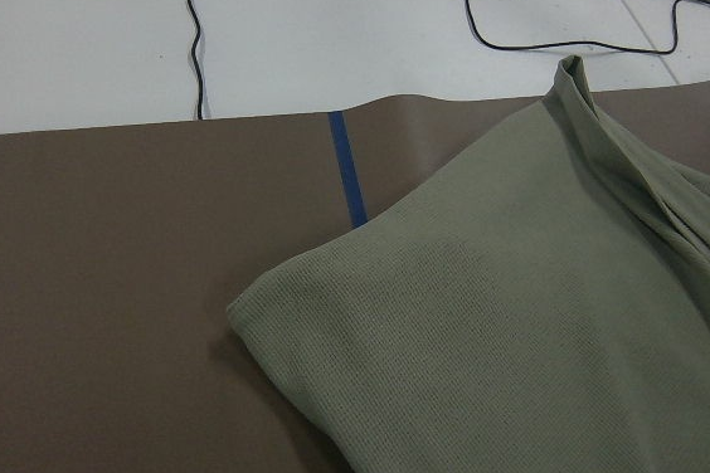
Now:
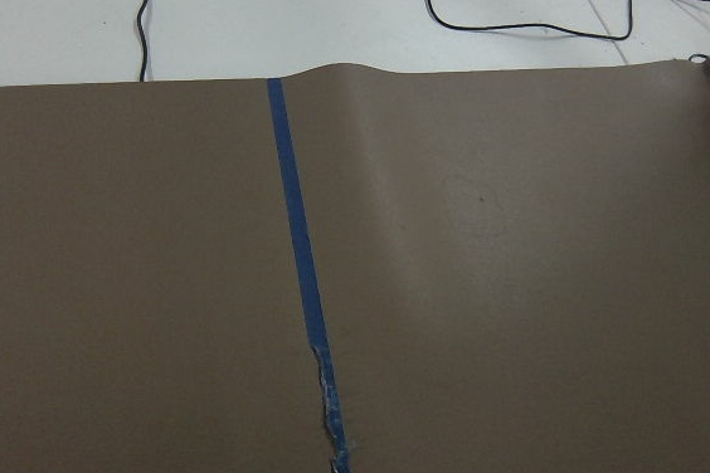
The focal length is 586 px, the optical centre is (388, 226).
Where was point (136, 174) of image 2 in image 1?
[210, 211]
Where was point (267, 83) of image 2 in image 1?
[329, 117]
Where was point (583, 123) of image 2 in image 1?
[642, 146]
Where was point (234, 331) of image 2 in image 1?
[313, 367]
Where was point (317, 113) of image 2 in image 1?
[380, 145]
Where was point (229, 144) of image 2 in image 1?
[297, 178]
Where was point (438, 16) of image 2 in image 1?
[482, 38]
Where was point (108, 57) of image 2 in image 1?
[166, 90]
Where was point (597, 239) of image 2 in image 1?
[665, 265]
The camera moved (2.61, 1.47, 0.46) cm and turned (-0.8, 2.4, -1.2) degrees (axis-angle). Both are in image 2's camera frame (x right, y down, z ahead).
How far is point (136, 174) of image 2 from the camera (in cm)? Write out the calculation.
In image 1: (210, 211)
Lens distortion: small
Without the rotation = (210, 211) rotated by (0.8, -2.4, 1.2) degrees = (183, 199)
Shift in x = 183 - 136 = 47 px
Pixels from centre = 183 - 388 = -205 px
Depth = (focal length * move right - pixels from centre * move ahead) / shift = (586 * 2.61 - (-205) * 0.46) / 47 = (1529.46 - (-94.3)) / 47 = 1623.76 / 47 = 34.5 cm
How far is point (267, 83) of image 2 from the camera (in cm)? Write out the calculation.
In image 1: (329, 117)
Lens distortion: small
Without the rotation = (329, 117) rotated by (0.8, -2.4, 1.2) degrees = (306, 106)
Shift in x = 306 - 267 = 39 px
Pixels from centre = 306 - 388 = -82 px
Depth = (focal length * move right - pixels from centre * move ahead) / shift = (586 * 2.61 - (-82) * 0.46) / 39 = (1529.46 - (-37.72)) / 39 = 1567.18 / 39 = 40.2 cm
